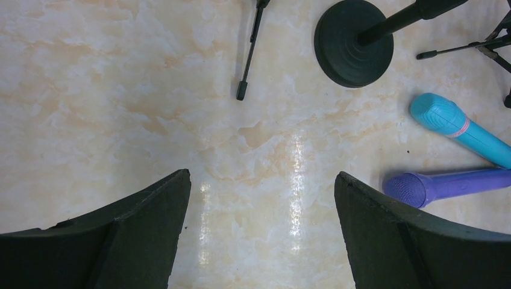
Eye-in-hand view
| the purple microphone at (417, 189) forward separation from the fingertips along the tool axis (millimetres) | 83 |
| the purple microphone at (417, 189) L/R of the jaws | right |
